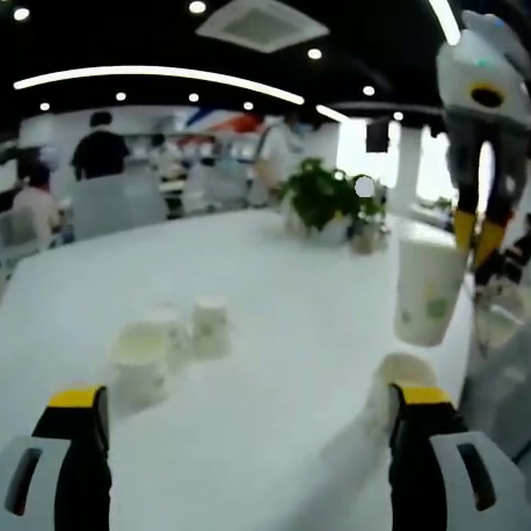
<question>the white paper cup at column 210, row 342 how wide</question>
<answer>0.049 metres</answer>
